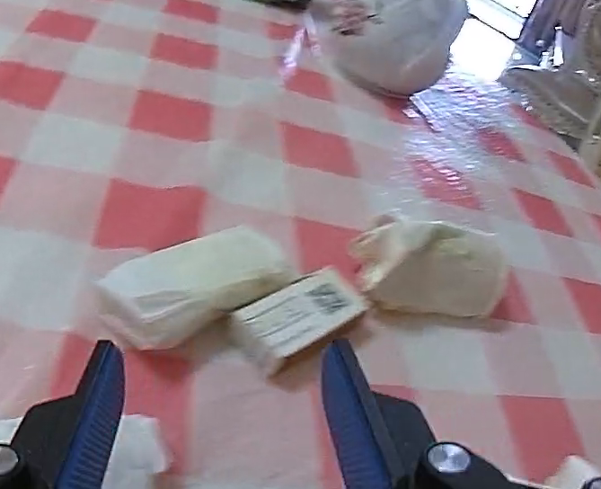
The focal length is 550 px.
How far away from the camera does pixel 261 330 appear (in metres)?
0.238

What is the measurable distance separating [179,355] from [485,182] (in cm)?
33.7

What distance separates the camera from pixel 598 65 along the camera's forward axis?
2.324 meters

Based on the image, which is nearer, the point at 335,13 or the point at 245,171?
the point at 245,171

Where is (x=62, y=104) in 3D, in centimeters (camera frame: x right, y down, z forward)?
(-15.8, -9.3, 33.6)

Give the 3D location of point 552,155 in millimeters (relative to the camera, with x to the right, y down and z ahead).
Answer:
(297, -99, 595)

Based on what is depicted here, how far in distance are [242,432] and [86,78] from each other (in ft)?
0.935

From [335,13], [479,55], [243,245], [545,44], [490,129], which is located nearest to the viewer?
[243,245]

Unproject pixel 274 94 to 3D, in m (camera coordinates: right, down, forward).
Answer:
(-0.020, -0.124, 0.447)

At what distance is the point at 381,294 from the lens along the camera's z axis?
287 mm

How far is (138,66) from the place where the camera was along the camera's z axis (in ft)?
1.337

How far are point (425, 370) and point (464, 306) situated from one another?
0.051 m

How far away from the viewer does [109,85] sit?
373 mm

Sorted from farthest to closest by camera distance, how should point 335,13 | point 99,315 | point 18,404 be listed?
1. point 335,13
2. point 99,315
3. point 18,404

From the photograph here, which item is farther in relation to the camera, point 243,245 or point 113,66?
point 113,66

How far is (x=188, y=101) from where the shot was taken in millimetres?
393

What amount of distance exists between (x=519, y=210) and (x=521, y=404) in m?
0.217

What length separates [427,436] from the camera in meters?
0.089

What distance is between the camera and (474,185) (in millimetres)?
458

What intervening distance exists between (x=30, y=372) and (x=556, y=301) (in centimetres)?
34.3

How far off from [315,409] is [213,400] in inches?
1.82

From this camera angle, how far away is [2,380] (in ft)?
0.622

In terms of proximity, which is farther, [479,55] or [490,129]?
[479,55]
